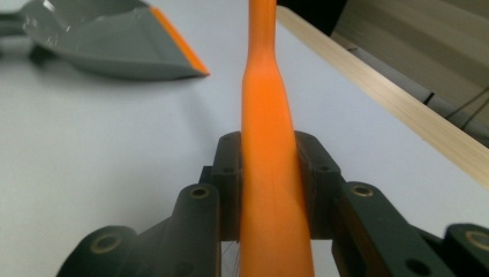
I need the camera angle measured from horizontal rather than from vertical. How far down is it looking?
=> 46 degrees
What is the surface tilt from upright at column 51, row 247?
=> 90 degrees
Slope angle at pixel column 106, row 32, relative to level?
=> 3 degrees
